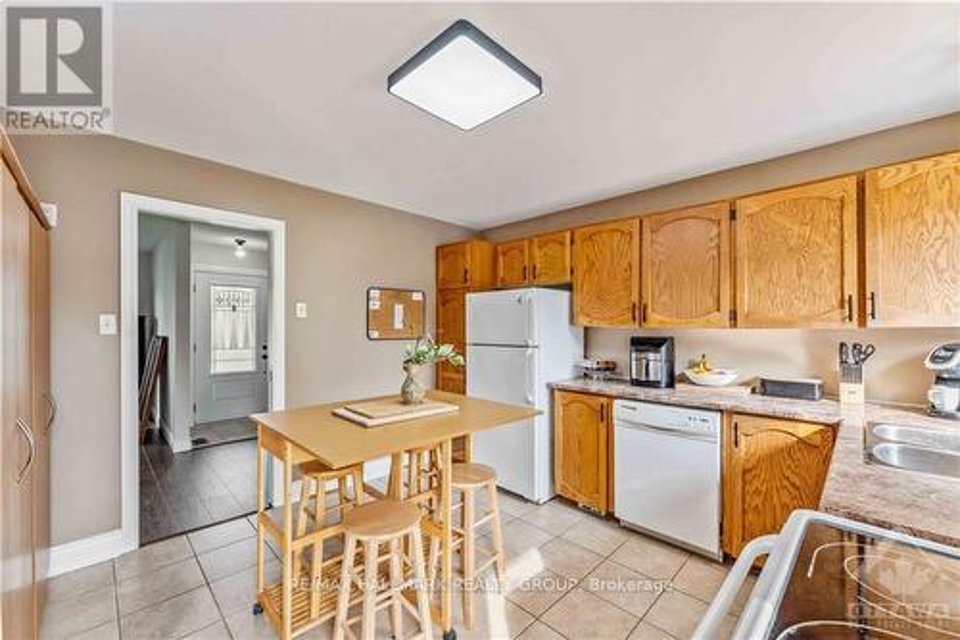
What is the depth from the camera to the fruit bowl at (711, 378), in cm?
264.5
